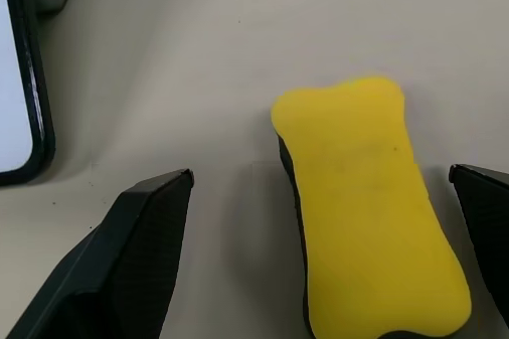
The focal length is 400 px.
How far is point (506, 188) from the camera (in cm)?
7.7
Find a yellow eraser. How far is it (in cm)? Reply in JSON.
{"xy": [386, 279], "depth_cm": 8.6}
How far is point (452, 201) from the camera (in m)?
0.111
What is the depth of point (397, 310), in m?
0.083
